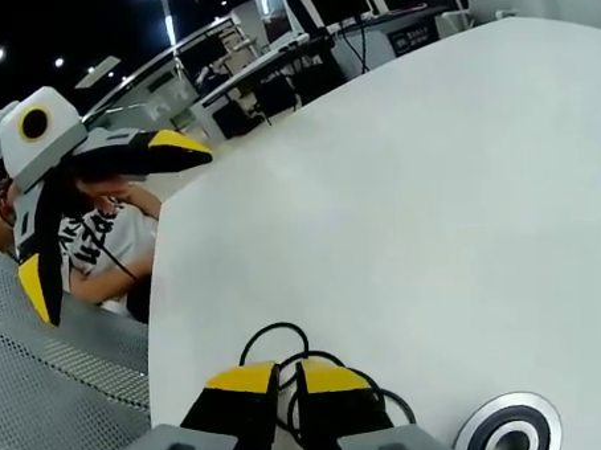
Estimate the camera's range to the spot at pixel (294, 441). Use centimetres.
9.9 centimetres
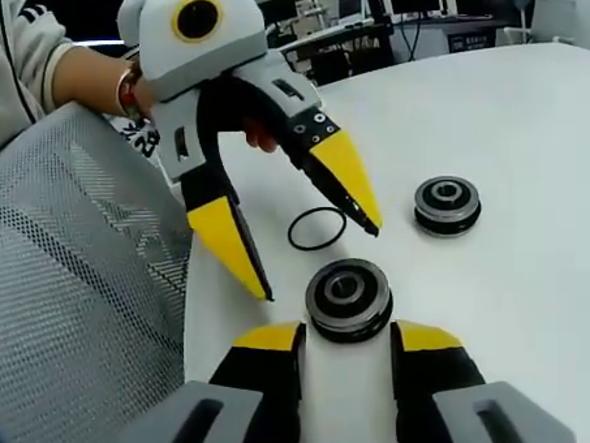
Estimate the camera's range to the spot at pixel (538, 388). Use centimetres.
6.6 centimetres
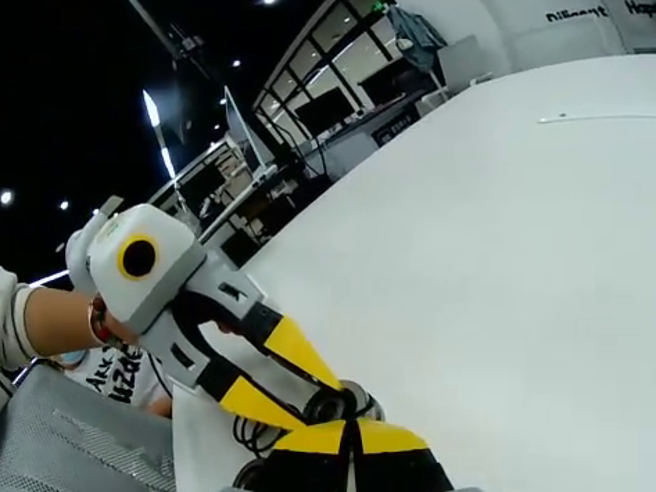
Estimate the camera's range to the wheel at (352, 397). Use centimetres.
12.8 centimetres
